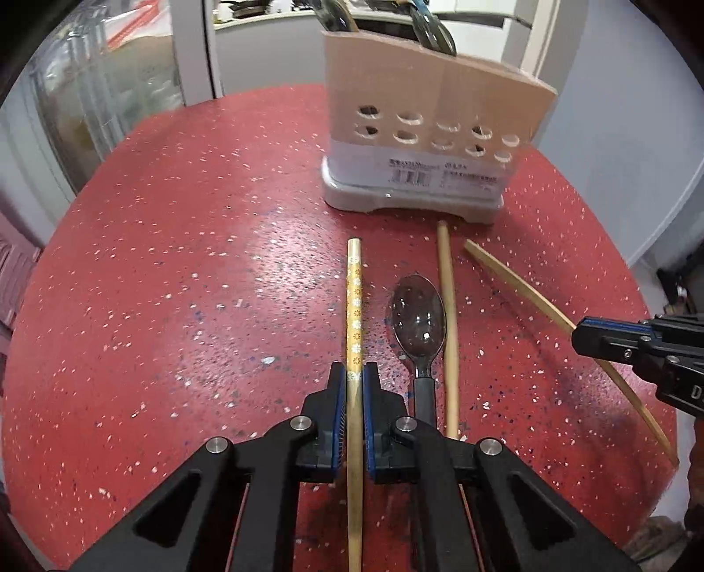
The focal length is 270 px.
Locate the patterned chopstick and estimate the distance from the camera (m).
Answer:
(355, 304), 0.151 m

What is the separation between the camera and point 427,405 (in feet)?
0.420

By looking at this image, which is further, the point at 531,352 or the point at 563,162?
the point at 563,162

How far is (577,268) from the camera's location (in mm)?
199

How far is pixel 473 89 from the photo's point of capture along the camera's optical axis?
4.34 inches

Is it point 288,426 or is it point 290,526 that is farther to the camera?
point 288,426

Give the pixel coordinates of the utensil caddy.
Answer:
(431, 132)

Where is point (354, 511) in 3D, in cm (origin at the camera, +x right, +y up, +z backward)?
(0.0, -9.9, -10.0)

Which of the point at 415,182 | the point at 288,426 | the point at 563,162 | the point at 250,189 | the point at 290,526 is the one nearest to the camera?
the point at 290,526

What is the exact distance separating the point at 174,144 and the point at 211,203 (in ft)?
0.668

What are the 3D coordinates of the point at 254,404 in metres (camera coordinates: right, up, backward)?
(-0.053, -0.054, -0.129)

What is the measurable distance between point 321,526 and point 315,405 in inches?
2.87

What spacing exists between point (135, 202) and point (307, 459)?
12.12 inches

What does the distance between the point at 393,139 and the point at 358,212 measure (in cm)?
6.8

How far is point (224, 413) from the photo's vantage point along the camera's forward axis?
125mm

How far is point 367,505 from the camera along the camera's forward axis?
0.349 ft

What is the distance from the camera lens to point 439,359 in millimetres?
149

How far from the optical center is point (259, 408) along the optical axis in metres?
0.128

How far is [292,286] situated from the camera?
16.7 centimetres
